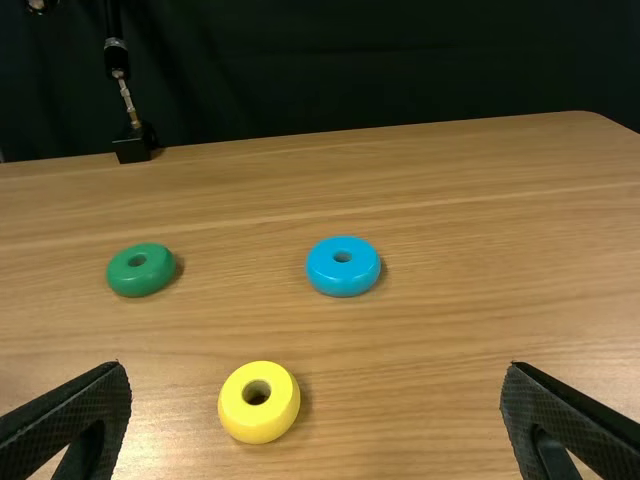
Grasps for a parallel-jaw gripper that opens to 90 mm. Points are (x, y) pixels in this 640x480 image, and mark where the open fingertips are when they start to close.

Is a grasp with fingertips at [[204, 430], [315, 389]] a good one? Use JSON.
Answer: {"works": true}

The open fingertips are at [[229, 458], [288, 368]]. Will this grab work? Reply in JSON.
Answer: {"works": true}

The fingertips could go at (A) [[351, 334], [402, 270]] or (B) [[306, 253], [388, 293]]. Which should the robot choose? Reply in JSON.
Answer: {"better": "B", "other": "misses"}

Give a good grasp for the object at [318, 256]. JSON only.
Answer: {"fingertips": [[295, 273], [392, 271]]}

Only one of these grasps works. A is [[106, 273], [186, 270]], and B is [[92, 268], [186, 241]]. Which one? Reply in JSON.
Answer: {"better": "A", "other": "slips"}

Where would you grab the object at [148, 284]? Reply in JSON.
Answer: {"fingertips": [[97, 293], [186, 257]]}

